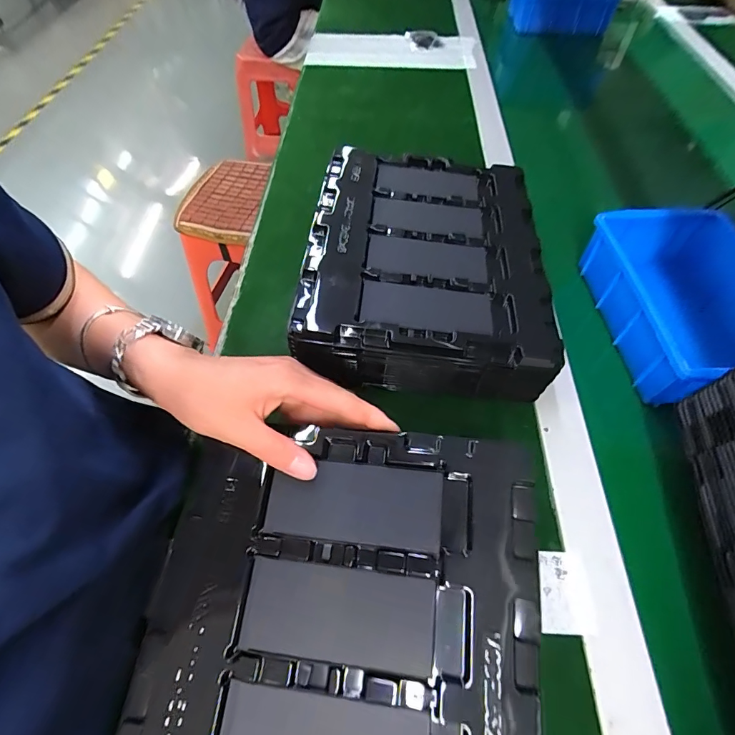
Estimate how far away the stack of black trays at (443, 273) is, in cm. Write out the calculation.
Opposite edges: (287, 341), (562, 341)
True span: about 27.0 cm
Span in pixels = 562 - 287 = 275 px
Focal length: about 410 px
Distance = focal length * true span / span in pixels = 410 * 27.0 / 275 = 40.3 cm
